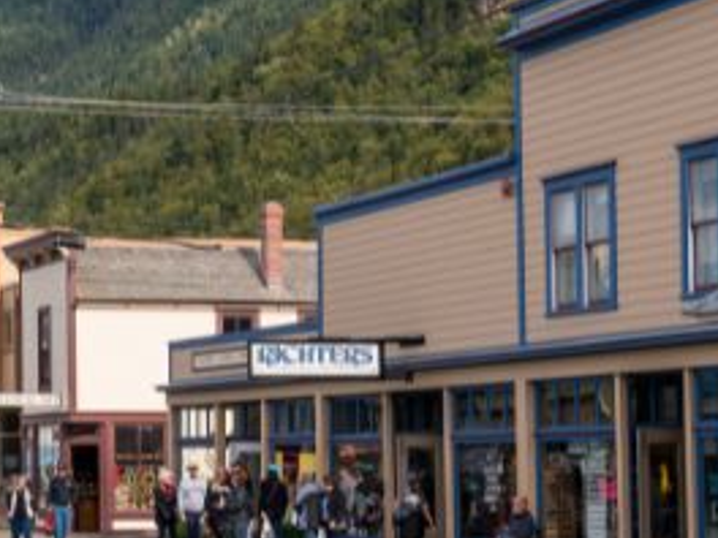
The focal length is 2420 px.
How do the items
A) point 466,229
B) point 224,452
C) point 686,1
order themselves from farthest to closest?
point 224,452, point 466,229, point 686,1

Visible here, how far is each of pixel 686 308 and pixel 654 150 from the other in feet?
10.9

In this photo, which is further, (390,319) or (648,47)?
(390,319)

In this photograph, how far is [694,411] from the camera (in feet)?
98.4

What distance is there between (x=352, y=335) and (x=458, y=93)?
135 ft

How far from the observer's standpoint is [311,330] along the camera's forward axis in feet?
140

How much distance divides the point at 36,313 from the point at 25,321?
2.72ft

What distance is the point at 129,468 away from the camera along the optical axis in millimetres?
57022

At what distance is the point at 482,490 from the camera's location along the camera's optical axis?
35.5m

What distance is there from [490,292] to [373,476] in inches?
204

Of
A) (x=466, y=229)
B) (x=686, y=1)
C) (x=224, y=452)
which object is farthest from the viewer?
(x=224, y=452)

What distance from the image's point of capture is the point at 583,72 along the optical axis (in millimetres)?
32523

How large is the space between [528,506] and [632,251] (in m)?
3.92

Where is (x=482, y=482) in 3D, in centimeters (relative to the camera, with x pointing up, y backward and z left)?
(-307, -3546, -175)

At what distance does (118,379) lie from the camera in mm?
56740

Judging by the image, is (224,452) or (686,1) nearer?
(686,1)

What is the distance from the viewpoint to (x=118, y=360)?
56.8 metres

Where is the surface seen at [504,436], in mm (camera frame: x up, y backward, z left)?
(-2344, -34566, -2011)

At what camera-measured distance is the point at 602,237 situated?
32.2 meters

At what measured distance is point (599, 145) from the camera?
106 feet

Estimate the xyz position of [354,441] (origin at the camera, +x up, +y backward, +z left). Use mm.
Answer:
(-2785, -39427, 79)

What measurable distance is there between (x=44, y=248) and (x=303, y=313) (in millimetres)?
6794
